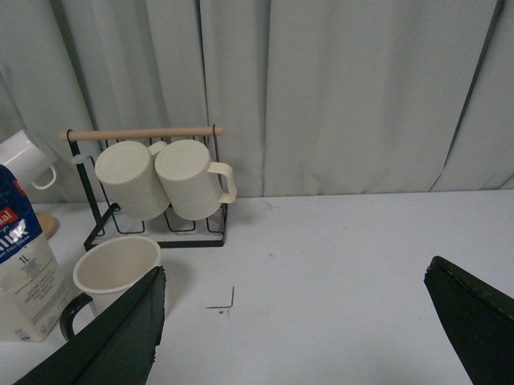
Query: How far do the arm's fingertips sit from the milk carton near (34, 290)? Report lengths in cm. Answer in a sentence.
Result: The milk carton near (34, 290) sits 37.0 cm from the gripper's fingertips.
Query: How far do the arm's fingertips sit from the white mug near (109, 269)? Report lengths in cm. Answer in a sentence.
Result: The white mug near (109, 269) sits 35.4 cm from the gripper's fingertips.
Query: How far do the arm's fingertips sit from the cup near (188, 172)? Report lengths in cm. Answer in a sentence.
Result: The cup near (188, 172) sits 33.4 cm from the gripper's fingertips.
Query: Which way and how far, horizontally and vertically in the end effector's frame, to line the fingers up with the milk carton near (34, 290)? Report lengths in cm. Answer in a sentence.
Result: To line the gripper up with the milk carton near (34, 290) in its own frame, it should move 25.7 cm left and 19.9 cm down.
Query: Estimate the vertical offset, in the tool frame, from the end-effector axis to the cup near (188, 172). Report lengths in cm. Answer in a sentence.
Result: The TCP, moving up or down in the gripper frame to center on the cup near (188, 172), needs to go 11.2 cm down.
